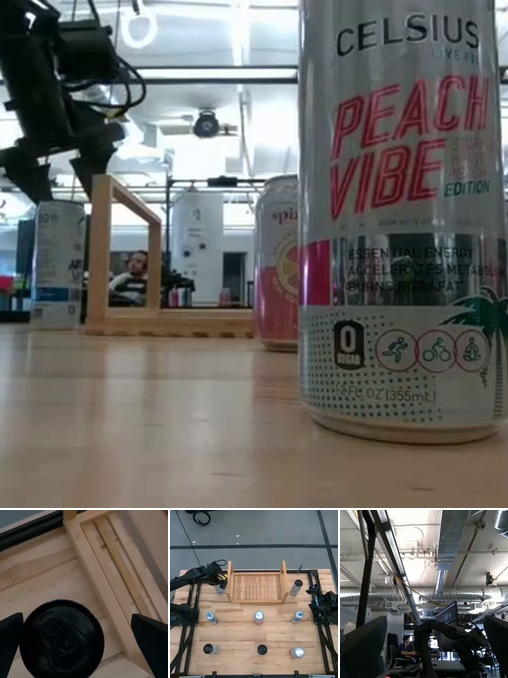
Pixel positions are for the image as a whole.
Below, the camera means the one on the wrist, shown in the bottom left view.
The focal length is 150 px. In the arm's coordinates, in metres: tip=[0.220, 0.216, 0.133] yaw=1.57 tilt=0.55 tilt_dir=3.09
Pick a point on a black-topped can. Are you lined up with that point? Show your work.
Black-topped can: at (62, 639)
Going straight down, the gripper lands at: (81, 621)
Error right in the picture ≈ -0.014 m
Error up in the picture ≈ -0.012 m
Picture right, in the arm's axes = (cos(yaw), sin(yaw)) = (cos(1.57), sin(1.57)) = (0.001, 1.000)
Picture up, in the arm's axes = (-sin(yaw), cos(yaw)) = (-1.000, 0.001)
Move = error right × picture right + error up × picture up = -0.014 × (0.001, 1.000) + (-0.012) × (-1.000, 0.001) = (0.012, -0.014) m
Target = tip + move = (0.220, 0.216) + (0.012, -0.014) = (0.232, 0.202) m
Distance to move = √(0.012² + (-0.014)²) = 0.018 m
Lined up (within 0.02 m)? 0.018 < 0.02, so yes
